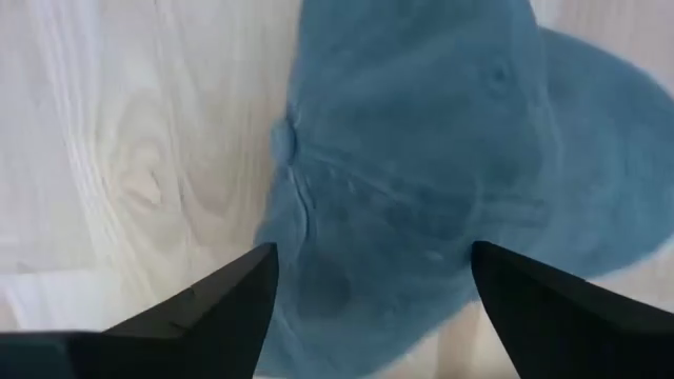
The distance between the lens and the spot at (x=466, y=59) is 14.4 cm.
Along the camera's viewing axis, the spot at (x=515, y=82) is 14.7 cm out.
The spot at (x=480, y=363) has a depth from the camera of 23.0 cm.
